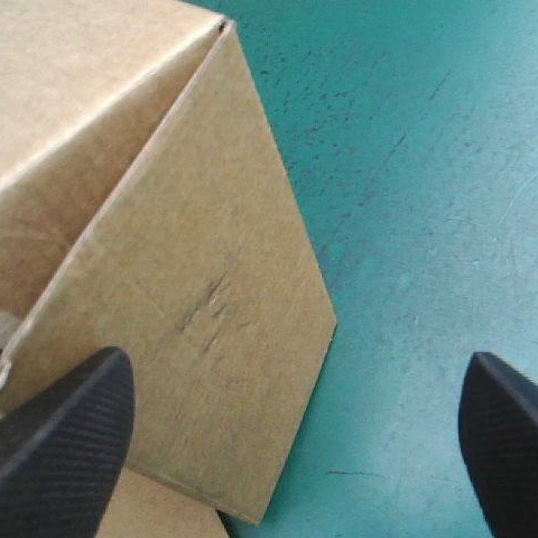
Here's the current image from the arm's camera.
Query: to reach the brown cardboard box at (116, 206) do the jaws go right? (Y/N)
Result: N
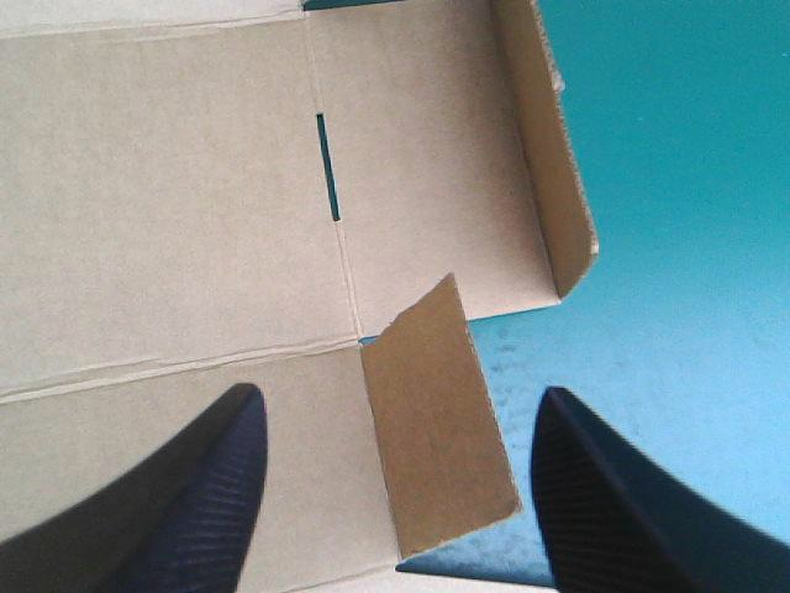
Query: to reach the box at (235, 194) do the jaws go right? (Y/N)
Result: N
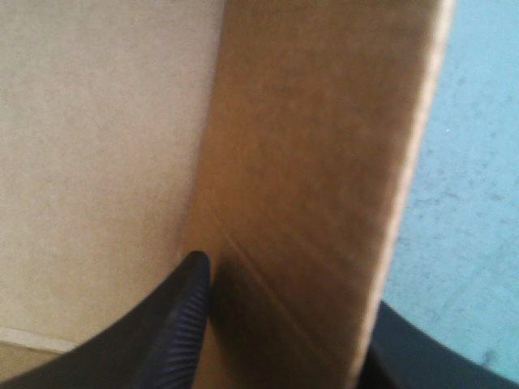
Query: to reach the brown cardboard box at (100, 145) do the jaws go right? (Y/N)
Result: N
